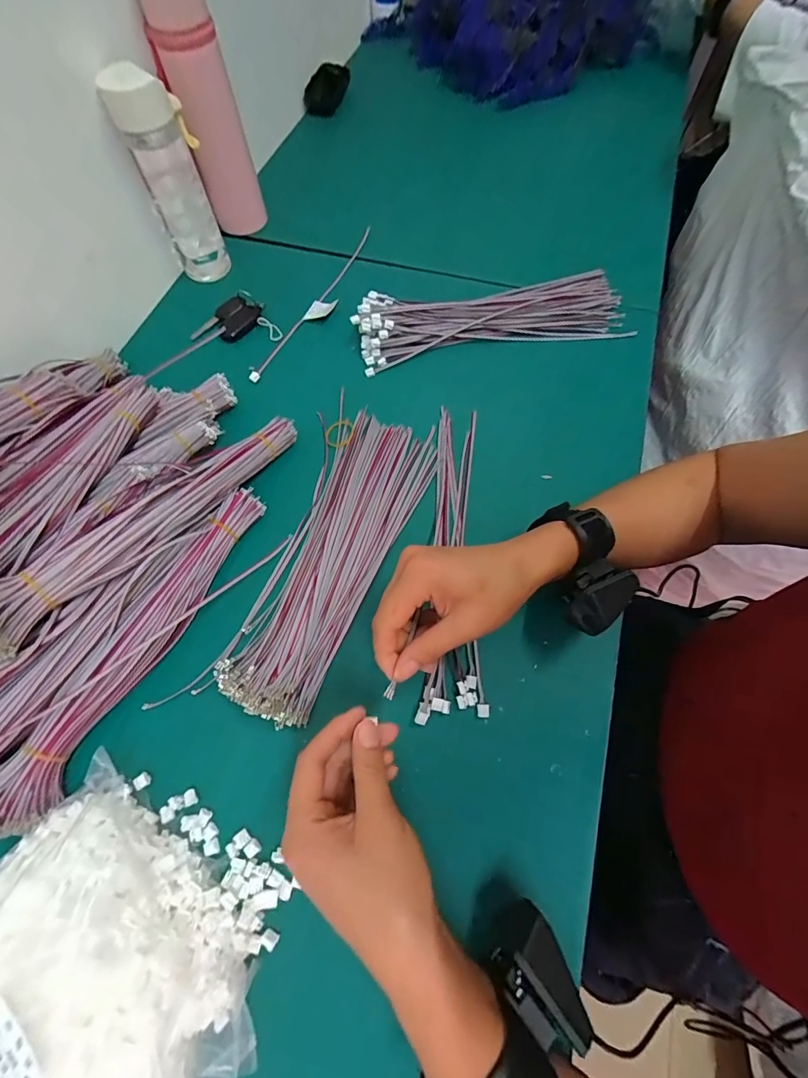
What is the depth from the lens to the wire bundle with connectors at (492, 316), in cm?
51.4
